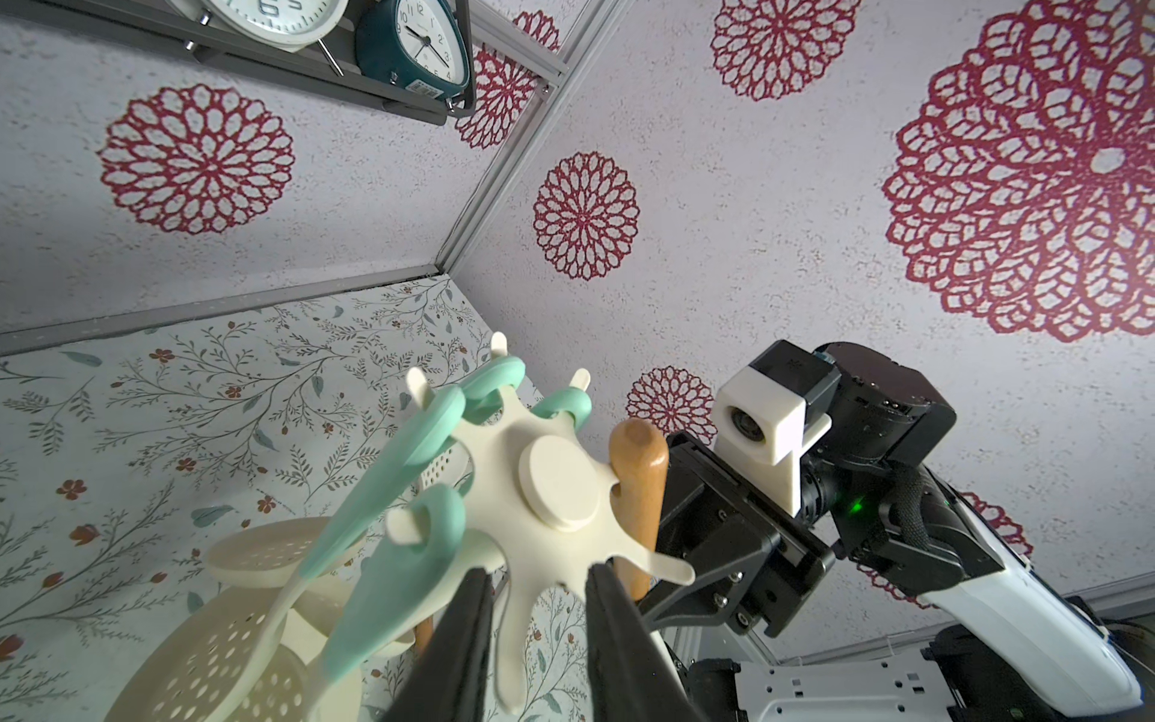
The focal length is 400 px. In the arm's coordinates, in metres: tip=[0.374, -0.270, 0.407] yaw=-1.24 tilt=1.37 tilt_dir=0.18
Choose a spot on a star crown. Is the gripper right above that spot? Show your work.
Star crown: at (557, 482)
Where the gripper would land: (549, 585)
Offset right in the image ≈ 0.001 m
Offset up in the image ≈ 0.024 m
Image right, in the arm's axes = (cos(yaw), sin(yaw)) = (cos(-1.24), sin(-1.24)) = (0.325, -0.946)
Image up, in the arm's axes = (-sin(yaw), cos(yaw)) = (0.946, 0.325)
Move = offset right × image right + offset up × image up = 0.001 × (0.325, -0.946) + 0.024 × (0.946, 0.325) = (0.023, 0.007) m
Target = tip + move = (0.374, -0.270) + (0.023, 0.007) = (0.397, -0.263) m
Length of the move = √(0.023² + 0.007²) = 0.024 m
Lined up (within 0.02 m)? 0.024 ≥ 0.02, so no
